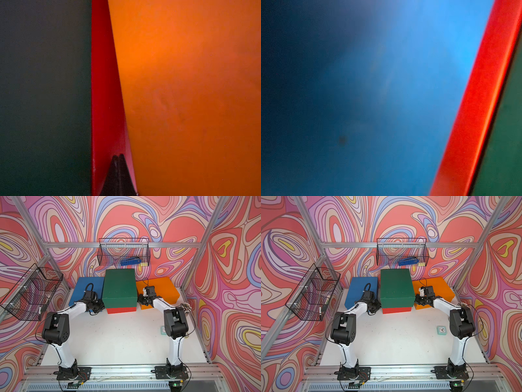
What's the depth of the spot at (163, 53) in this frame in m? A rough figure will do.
0.06 m.
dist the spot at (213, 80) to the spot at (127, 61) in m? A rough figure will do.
0.05 m.
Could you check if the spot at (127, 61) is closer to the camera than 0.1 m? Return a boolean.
True
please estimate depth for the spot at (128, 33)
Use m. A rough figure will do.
0.07 m.
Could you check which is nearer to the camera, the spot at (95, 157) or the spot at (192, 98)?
The spot at (192, 98).
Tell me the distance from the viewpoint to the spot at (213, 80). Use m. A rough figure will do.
0.06 m.
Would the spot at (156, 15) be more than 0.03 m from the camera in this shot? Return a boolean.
True
